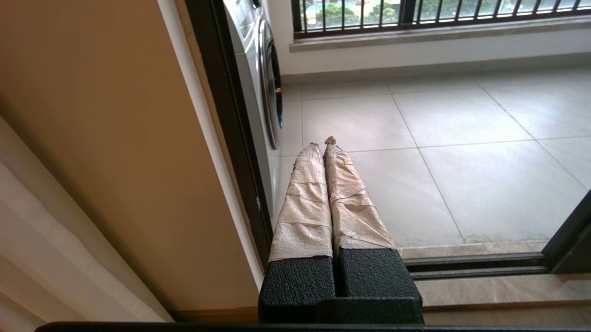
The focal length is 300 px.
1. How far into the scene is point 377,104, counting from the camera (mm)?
2008 mm
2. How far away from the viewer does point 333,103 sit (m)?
2.058 m
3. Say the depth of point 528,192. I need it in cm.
133.1 cm
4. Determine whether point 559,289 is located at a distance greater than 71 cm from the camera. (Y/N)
Y
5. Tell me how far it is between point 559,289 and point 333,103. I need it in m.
1.518 m
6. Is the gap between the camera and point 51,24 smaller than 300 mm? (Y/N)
N
